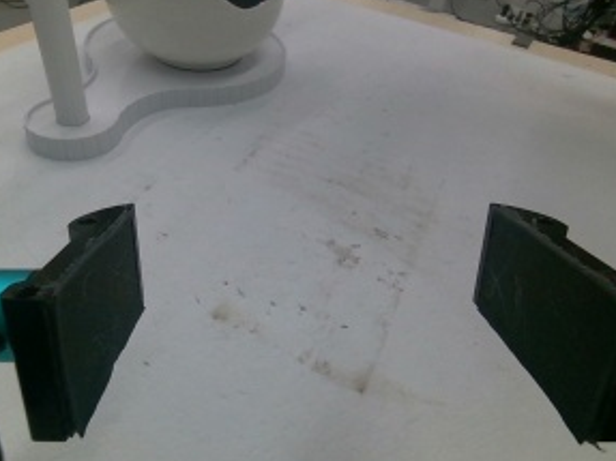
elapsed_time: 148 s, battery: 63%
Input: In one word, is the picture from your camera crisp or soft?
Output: Soft
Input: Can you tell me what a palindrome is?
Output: A palindrome is a word or phrase that reads the same forwards and backwards, such as 'level'.
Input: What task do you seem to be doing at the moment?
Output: It isn't clear what the task is, as my gripper is empty over a smudged white surface, with a pale rounded object on a stand nearby.
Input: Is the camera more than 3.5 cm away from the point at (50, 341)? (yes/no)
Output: yes
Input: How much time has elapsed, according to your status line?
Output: 148 seconds
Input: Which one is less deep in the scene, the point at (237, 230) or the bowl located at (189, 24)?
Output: the point at (237, 230)
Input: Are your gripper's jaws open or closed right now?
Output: My gripper is open, with a wide gap between the two black jaws.
